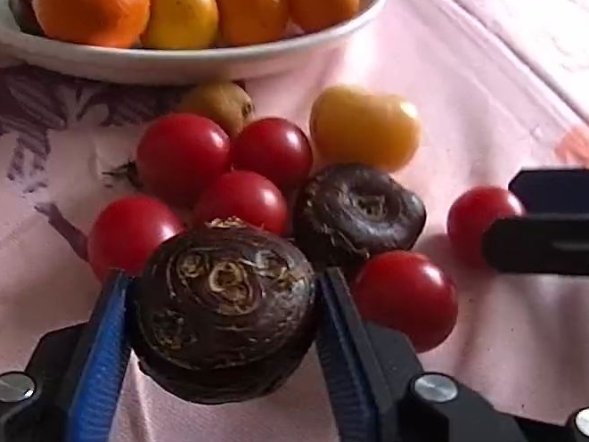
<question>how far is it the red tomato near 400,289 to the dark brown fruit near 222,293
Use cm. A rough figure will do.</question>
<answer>Estimated: 6 cm.</answer>
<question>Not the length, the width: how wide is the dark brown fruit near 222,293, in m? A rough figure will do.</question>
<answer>I'd put it at 0.04 m.</answer>
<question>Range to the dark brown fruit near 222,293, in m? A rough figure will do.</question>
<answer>Its depth is about 0.11 m.</answer>
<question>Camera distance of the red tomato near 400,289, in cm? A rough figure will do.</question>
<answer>Close to 14 cm.</answer>
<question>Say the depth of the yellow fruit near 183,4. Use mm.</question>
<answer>Close to 224 mm.</answer>
